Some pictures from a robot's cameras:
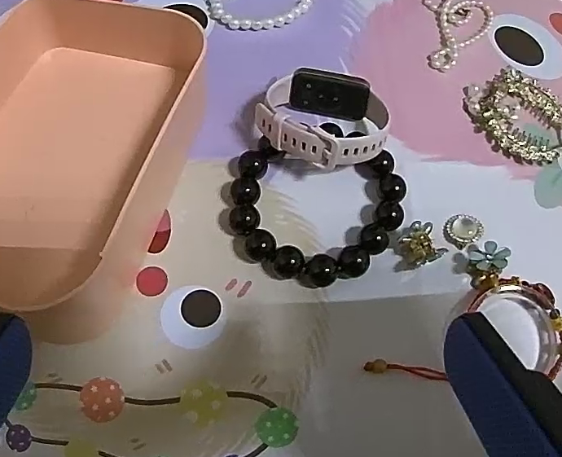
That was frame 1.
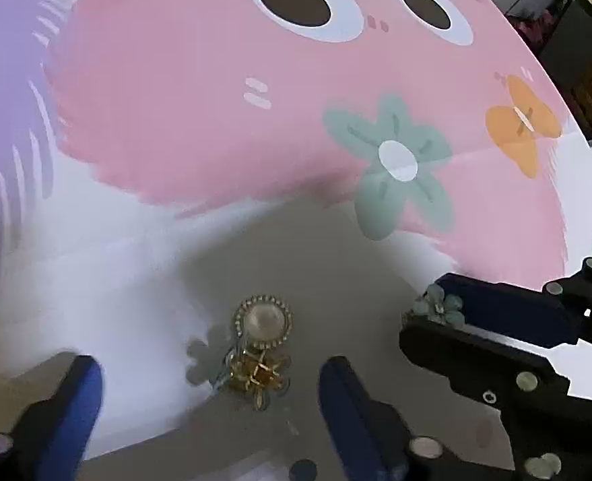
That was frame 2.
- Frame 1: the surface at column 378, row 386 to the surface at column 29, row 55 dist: 27.3 cm
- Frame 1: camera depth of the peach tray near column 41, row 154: 25.3 cm
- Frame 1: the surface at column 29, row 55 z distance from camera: 27.2 cm
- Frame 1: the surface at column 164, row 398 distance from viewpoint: 20.5 cm
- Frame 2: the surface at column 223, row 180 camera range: 15.0 cm
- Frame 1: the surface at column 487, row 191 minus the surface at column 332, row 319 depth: 3.6 cm
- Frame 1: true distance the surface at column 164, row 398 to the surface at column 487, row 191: 19.7 cm
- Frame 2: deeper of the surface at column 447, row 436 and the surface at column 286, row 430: The surface at column 447, row 436
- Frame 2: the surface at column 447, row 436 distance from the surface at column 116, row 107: 18.8 cm
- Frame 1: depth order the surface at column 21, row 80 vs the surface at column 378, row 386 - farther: The surface at column 21, row 80
